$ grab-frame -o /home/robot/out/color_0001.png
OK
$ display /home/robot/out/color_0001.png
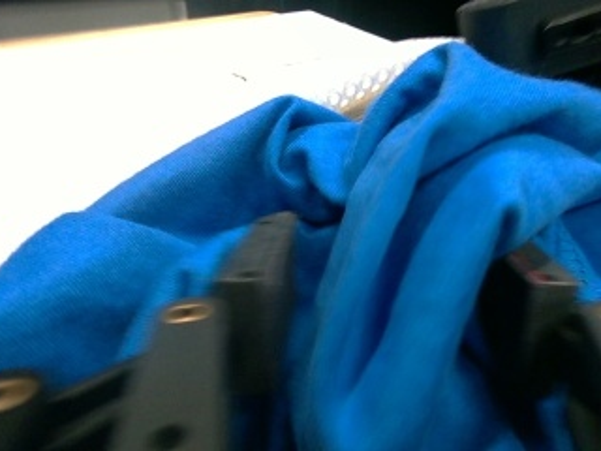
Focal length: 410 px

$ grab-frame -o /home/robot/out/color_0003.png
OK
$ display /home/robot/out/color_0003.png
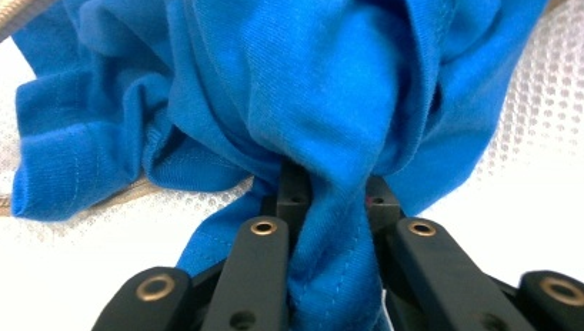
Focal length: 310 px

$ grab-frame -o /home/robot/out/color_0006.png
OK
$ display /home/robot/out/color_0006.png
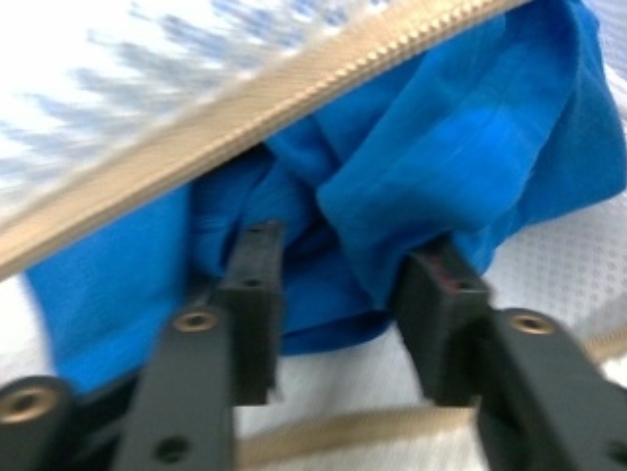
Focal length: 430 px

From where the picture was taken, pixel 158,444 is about 47 millimetres away.
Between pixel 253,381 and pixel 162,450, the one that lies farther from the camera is pixel 253,381.
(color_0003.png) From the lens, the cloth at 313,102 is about 74 millimetres away.
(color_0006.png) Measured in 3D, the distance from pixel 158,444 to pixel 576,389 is 53 millimetres.
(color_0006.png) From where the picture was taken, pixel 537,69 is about 88 millimetres away.
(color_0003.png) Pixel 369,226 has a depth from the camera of 81 millimetres.
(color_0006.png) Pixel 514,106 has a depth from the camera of 86 millimetres.
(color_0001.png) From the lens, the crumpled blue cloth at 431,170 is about 77 millimetres away.
